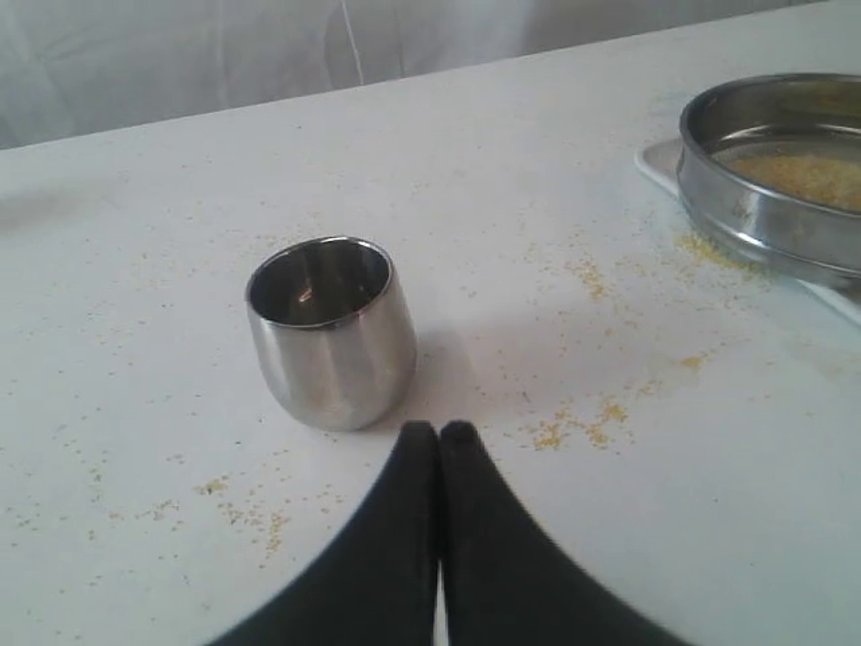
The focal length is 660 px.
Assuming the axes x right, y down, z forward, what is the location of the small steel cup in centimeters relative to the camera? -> -3.9, 1.6, 27.1
